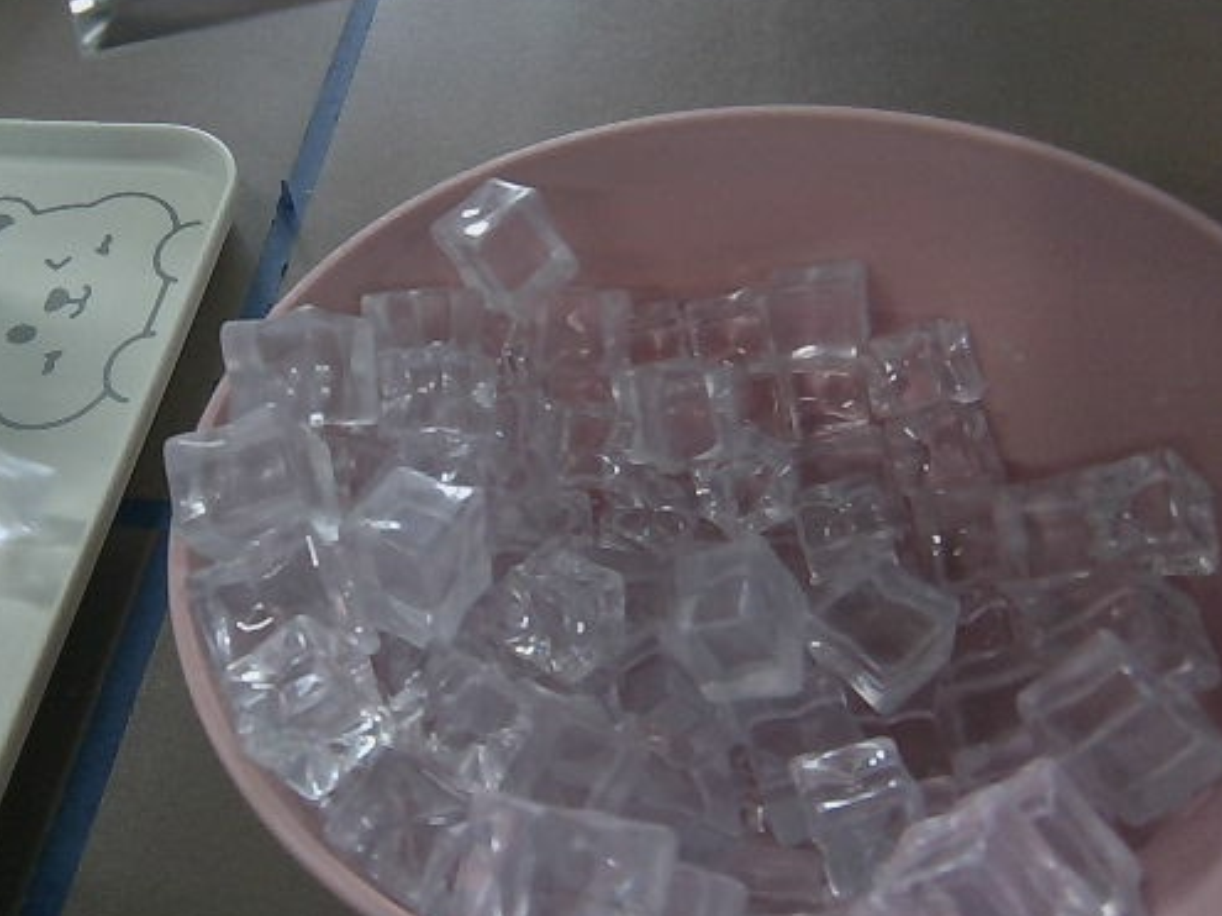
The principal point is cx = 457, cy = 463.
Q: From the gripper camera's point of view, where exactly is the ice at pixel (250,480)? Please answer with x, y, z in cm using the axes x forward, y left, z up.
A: 21.0, 3.8, -0.3
